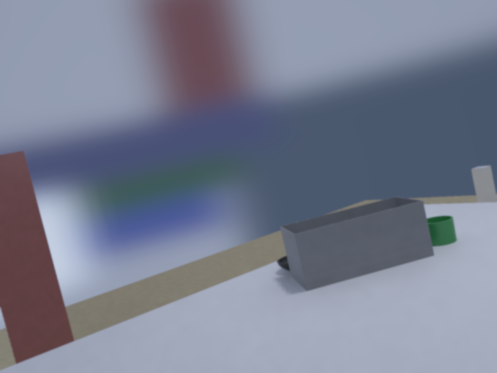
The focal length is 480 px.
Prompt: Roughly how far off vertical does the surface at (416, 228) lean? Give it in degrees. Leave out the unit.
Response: 0

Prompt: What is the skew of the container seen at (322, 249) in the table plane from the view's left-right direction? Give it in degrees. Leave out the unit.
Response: 9

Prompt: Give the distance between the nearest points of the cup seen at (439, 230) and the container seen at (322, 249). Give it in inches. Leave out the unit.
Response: 1

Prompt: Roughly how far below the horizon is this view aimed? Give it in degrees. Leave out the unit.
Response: 4

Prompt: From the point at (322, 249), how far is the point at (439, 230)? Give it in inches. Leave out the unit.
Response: 12

